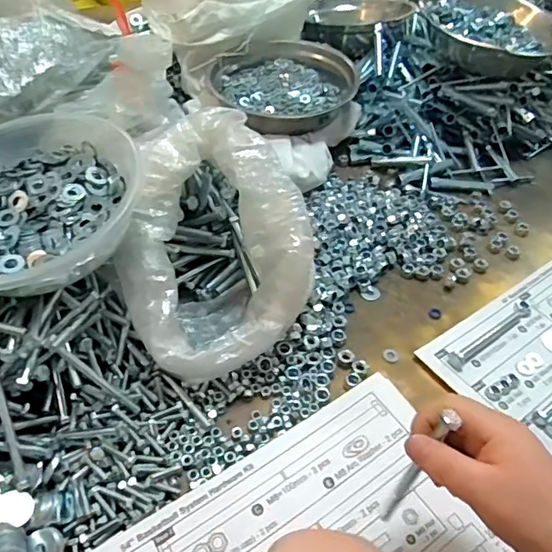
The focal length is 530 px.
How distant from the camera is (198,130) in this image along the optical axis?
494mm

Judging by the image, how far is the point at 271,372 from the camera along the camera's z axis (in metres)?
0.504

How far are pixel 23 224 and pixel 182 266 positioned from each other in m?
0.167

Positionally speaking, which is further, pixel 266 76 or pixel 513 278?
pixel 266 76

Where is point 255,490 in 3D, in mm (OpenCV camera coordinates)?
(-16, 169, 414)

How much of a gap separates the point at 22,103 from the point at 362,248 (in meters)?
0.449

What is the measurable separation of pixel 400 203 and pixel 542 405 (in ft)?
0.979

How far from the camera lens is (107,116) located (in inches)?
22.40

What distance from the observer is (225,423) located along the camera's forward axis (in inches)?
18.42

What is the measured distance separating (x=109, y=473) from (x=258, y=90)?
1.917 ft

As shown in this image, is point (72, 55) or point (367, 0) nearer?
point (72, 55)

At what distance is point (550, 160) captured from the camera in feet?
2.731

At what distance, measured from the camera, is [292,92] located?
789 mm

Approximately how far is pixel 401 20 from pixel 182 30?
15.07 inches

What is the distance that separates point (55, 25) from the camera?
0.659 m

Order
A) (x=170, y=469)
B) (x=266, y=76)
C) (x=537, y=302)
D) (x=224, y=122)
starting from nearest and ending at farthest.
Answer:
(x=170, y=469), (x=224, y=122), (x=537, y=302), (x=266, y=76)

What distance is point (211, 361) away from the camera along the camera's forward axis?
45.1 centimetres

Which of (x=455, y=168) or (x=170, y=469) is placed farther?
(x=455, y=168)

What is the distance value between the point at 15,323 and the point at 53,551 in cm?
17.4

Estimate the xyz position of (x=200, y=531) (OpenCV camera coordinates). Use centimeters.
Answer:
(-5.6, 19.0, 39.1)

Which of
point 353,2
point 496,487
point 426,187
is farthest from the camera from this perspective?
point 353,2

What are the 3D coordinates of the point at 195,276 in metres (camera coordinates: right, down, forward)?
(-0.089, 0.001, 0.578)

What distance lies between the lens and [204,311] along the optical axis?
545 millimetres
